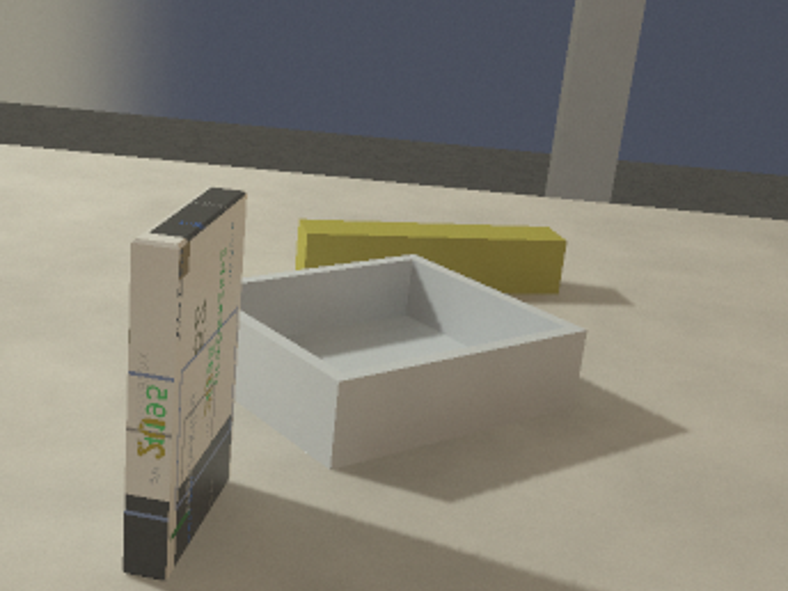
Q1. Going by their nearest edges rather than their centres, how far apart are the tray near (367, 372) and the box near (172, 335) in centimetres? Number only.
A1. 2.8

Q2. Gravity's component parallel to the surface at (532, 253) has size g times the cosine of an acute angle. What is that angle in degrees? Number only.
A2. 2

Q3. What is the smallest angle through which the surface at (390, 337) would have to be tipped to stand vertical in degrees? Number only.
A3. 90

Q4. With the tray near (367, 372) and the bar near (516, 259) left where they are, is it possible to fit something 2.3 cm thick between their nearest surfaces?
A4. yes

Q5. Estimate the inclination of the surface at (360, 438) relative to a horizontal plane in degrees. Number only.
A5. 90

